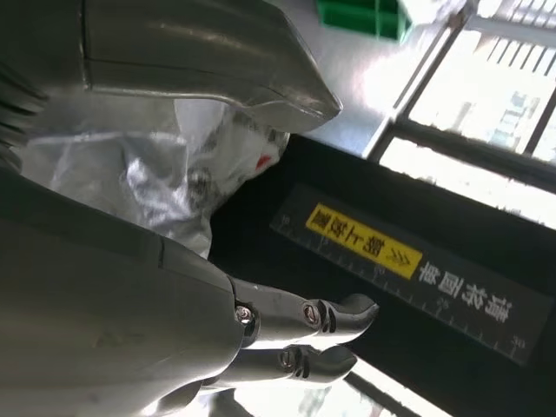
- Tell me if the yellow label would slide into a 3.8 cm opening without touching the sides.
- Yes.
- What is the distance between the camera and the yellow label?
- 28.1 cm.
